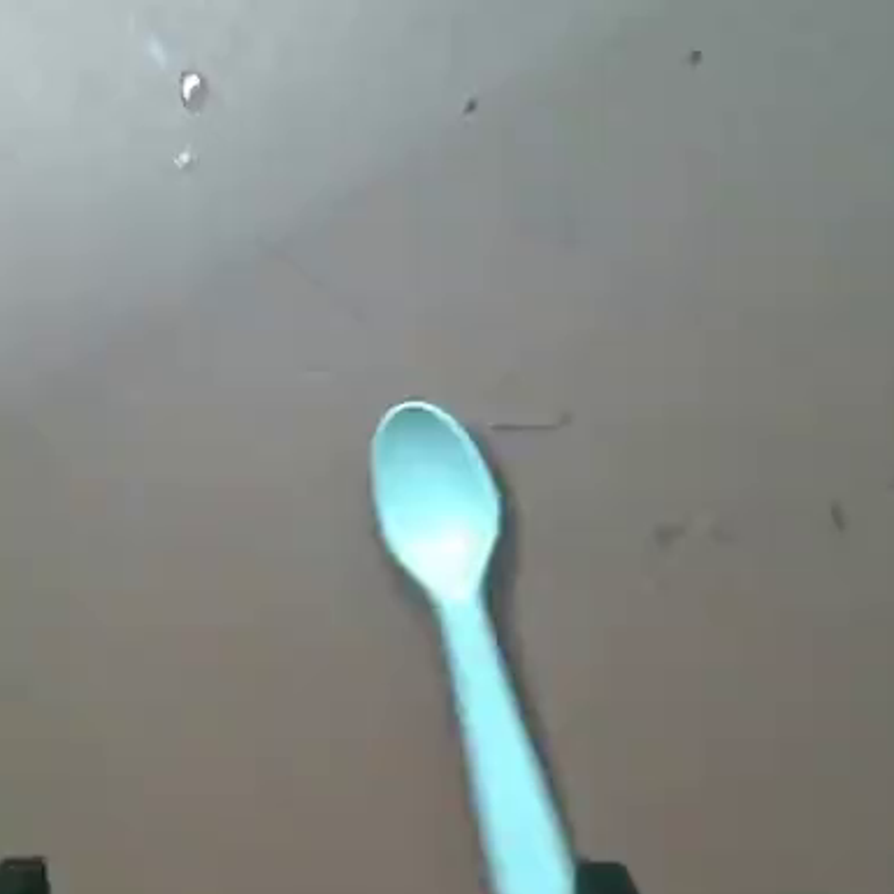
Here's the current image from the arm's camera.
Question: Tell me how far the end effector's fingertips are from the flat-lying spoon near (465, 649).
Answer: 0.13 metres

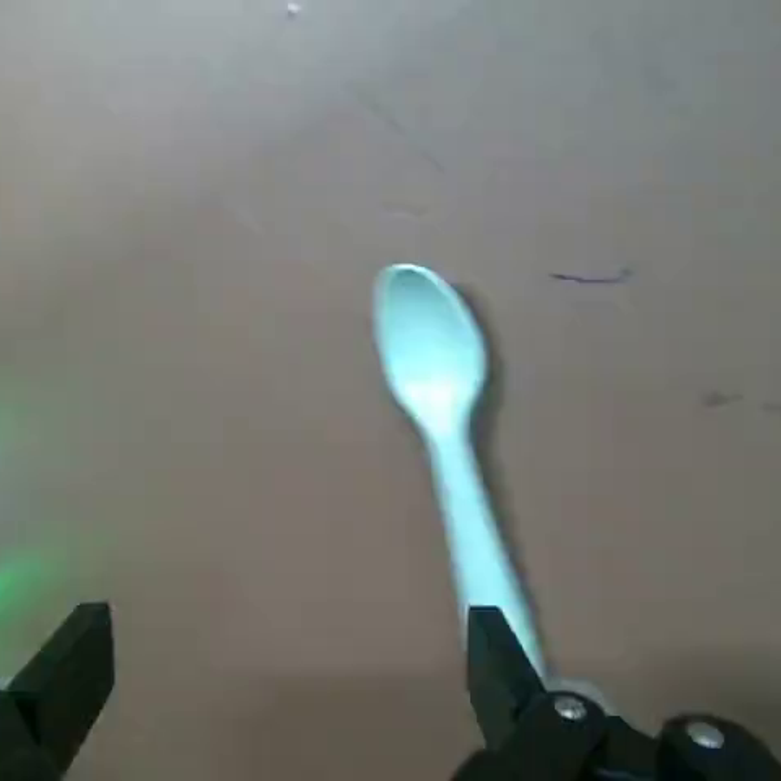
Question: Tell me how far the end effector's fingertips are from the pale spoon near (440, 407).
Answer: 0.08 metres

